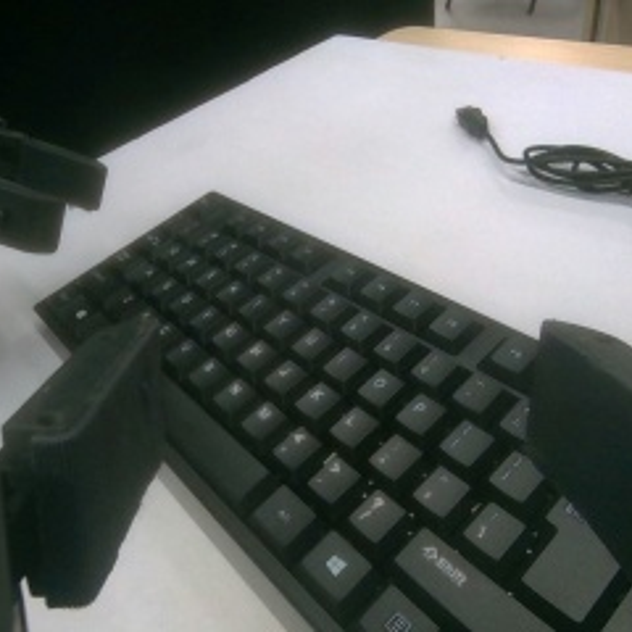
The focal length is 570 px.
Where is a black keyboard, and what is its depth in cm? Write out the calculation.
Position in the image: (351, 385)
Edges: (262, 566), (527, 334)
Size in pixels = √((527 − 262)² + (566 − 334)²) = 352 px
Actual size ≈ 12.5 cm
Depth = focal length × actual size ÷ size in pixels = 570 × 12.5 ÷ 352 = 20.2 cm
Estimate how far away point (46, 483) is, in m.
0.065
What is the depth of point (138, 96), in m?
0.586
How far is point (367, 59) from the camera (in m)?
0.522
